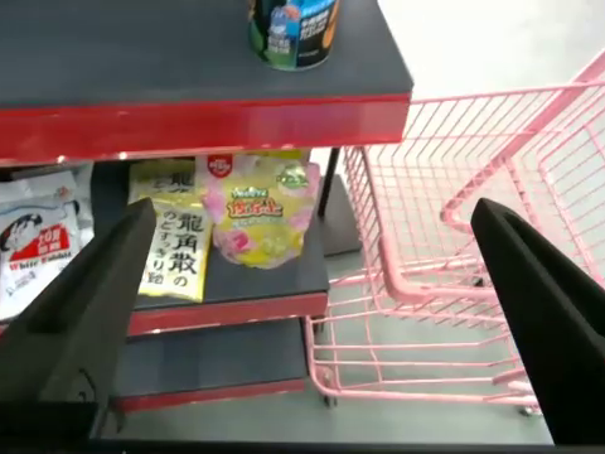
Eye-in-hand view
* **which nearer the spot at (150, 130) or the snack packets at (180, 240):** The spot at (150, 130)
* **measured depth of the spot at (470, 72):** 184.3 cm
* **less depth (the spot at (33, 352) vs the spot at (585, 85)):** The spot at (33, 352)
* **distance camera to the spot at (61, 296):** 8.1 cm
